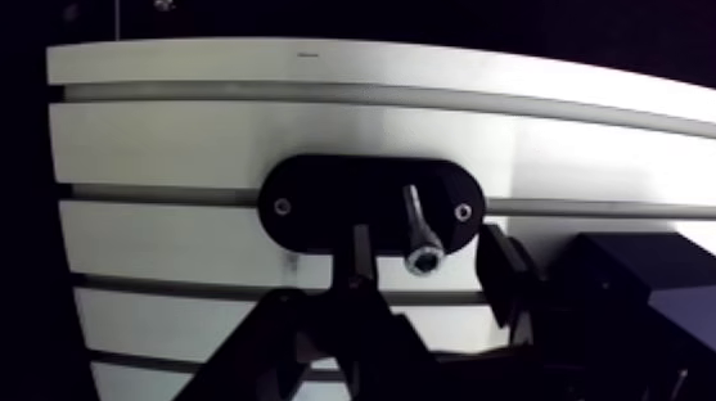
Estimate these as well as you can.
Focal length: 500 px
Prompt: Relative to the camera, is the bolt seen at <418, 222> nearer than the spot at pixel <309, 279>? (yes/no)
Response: yes

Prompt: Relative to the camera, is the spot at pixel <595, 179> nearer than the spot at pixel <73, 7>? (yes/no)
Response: no

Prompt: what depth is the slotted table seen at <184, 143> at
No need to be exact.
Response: approx. 9 in

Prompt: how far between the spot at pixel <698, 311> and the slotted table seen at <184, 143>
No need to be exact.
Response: approx. 10 in

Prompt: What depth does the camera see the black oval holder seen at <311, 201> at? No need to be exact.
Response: approx. 9 in

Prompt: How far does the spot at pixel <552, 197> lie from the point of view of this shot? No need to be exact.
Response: approx. 9 in

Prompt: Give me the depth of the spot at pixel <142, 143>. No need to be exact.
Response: approx. 9 in

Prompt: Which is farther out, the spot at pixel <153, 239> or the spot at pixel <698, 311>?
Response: the spot at pixel <153, 239>

